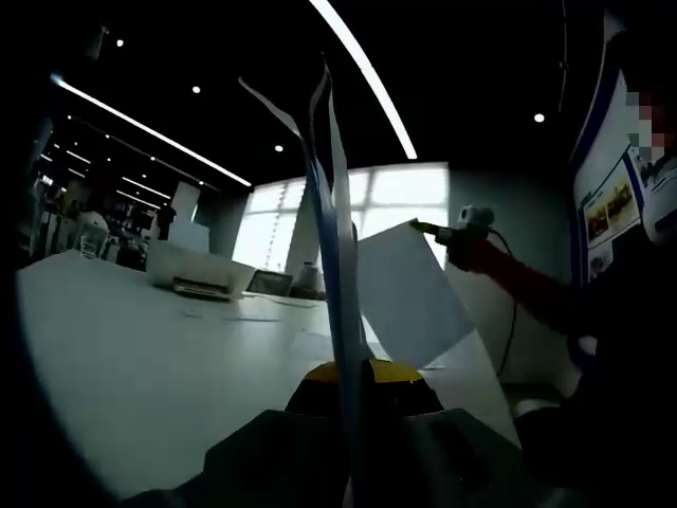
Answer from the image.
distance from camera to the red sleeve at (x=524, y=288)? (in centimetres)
Approximately 39.8 centimetres.
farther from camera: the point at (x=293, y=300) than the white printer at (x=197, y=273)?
yes
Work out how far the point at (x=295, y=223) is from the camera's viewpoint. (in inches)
Looks like 138.9 inches.
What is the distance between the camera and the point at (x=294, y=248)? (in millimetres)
Estimated at 3391 millimetres.
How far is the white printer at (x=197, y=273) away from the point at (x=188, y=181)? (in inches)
Roughly 211.5 inches.
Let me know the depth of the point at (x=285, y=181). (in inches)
Approximately 157.8 inches.
